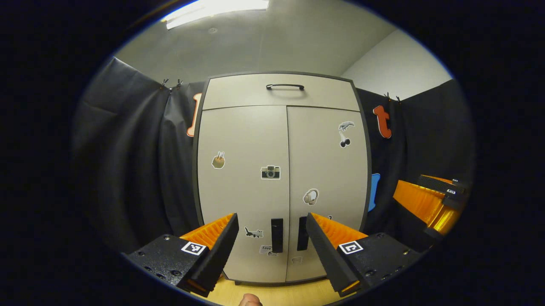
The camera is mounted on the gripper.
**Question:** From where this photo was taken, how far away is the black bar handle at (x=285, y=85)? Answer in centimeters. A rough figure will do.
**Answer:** Roughly 35 cm.

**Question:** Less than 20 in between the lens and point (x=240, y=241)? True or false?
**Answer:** true

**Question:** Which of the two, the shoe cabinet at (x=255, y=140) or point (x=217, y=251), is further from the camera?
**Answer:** The shoe cabinet at (x=255, y=140) sits farther back.

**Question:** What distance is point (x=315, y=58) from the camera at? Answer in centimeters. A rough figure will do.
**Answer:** Close to 122 cm.

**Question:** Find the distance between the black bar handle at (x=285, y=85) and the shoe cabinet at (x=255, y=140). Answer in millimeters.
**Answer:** It comes to 210 mm.

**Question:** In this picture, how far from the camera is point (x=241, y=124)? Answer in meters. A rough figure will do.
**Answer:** 0.34 m.

